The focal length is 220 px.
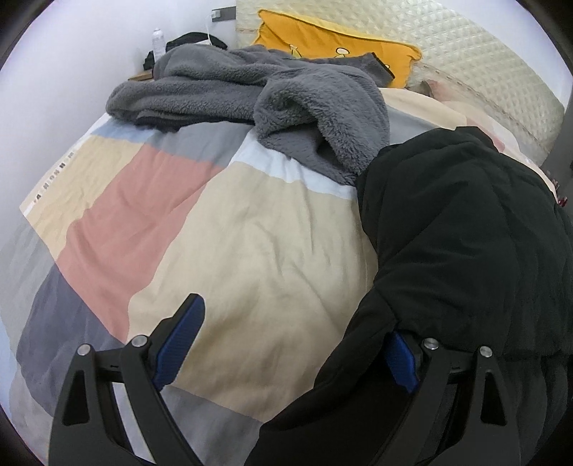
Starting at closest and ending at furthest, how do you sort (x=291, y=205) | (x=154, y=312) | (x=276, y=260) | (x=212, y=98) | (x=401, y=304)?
(x=401, y=304)
(x=154, y=312)
(x=276, y=260)
(x=291, y=205)
(x=212, y=98)

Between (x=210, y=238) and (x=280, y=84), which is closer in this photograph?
(x=210, y=238)

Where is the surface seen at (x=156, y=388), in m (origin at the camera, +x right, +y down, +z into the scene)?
(-0.040, 0.047, 0.047)

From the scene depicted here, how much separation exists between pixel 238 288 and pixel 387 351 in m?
0.114

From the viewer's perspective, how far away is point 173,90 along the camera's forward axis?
0.289m

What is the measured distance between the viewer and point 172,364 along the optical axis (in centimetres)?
6.6

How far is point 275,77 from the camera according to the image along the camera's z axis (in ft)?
0.909

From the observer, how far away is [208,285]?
0.523ft

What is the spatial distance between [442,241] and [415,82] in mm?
925

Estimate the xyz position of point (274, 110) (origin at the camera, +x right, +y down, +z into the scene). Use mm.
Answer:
(-14, -159, 250)

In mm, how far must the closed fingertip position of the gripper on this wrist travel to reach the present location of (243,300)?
40

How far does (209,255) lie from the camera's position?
0.581ft

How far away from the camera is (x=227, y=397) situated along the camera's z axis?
107 millimetres

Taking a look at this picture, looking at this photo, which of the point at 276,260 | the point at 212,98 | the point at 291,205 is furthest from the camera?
the point at 212,98

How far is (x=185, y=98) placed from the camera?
28.5 cm

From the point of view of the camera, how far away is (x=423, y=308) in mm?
83

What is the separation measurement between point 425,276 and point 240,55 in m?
0.566

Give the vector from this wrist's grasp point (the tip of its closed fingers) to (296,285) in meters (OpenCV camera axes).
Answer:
(0.009, 0.005, 0.039)

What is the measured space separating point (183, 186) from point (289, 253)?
0.143 m

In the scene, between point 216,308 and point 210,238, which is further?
point 210,238

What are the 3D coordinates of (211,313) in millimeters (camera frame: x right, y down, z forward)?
(-52, 55, 142)

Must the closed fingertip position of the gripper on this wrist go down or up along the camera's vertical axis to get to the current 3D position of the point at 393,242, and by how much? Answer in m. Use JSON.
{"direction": "up", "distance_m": 0.030}

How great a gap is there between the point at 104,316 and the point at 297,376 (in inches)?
6.29

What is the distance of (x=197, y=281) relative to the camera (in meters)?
0.161

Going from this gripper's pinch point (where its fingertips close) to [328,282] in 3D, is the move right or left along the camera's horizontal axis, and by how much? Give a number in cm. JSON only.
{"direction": "right", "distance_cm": 3.6}

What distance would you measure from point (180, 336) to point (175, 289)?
0.086 meters

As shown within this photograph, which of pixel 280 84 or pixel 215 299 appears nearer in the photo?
pixel 215 299
